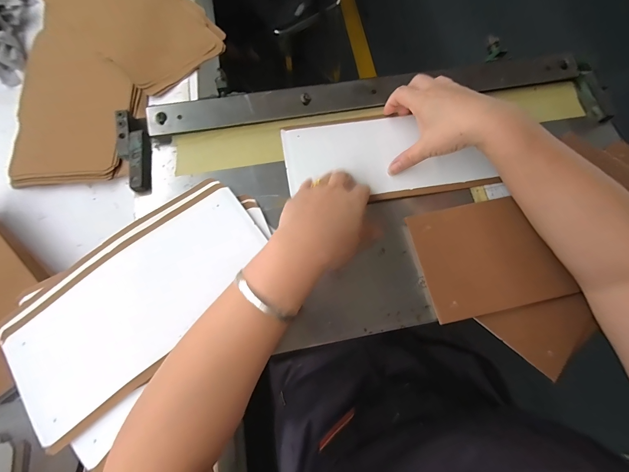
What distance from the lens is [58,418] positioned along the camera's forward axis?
28.6 centimetres

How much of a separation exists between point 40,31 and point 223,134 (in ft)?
1.668

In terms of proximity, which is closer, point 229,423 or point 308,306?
point 229,423

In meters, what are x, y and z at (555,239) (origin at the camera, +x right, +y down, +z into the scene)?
(0.229, 0.003, 0.276)

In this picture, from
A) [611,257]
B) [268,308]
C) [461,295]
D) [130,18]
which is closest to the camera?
[268,308]

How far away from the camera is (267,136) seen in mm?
377

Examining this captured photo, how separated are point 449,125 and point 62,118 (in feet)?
1.946

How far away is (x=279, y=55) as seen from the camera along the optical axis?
106.7cm

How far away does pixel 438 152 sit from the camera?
1.035 feet

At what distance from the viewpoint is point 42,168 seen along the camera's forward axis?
47.8 cm

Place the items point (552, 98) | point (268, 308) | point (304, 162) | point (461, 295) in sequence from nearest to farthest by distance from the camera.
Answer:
1. point (268, 308)
2. point (461, 295)
3. point (304, 162)
4. point (552, 98)

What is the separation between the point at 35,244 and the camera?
0.449 m

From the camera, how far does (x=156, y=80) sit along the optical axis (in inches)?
21.03

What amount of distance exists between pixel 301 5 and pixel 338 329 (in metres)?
1.014

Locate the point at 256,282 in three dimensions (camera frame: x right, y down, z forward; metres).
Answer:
(-0.042, 0.034, 0.212)

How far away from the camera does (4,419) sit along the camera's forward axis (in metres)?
0.340

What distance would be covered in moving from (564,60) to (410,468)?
533mm

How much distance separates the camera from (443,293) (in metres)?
0.317

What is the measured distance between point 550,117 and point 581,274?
0.270 meters

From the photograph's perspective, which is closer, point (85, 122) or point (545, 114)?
point (545, 114)

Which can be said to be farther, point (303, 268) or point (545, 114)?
point (545, 114)

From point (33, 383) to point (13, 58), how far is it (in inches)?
22.53

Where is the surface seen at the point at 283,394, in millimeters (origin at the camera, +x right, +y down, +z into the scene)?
(-50, 254, 463)
